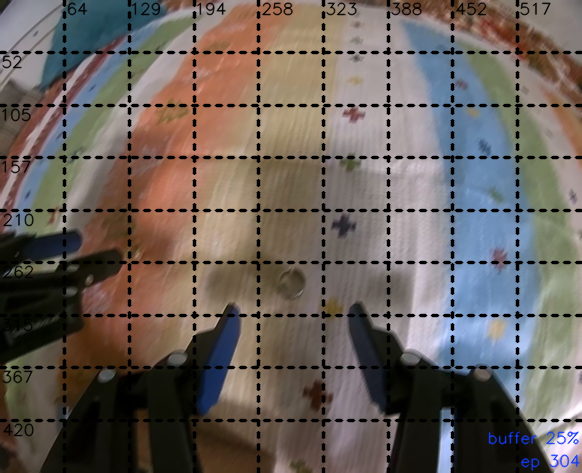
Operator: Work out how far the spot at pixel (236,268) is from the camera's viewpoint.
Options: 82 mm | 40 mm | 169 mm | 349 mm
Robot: 169 mm
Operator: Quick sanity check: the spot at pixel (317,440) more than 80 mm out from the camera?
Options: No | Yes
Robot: Yes
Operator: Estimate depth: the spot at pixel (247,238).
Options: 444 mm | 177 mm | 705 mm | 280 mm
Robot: 177 mm
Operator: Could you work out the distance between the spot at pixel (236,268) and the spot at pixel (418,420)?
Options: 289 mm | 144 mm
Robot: 144 mm
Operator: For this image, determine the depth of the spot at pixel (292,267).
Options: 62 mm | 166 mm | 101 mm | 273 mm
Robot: 166 mm
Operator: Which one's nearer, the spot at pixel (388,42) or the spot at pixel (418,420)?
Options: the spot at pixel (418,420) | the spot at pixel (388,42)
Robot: the spot at pixel (418,420)
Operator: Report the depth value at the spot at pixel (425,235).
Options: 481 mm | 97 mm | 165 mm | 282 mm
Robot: 165 mm
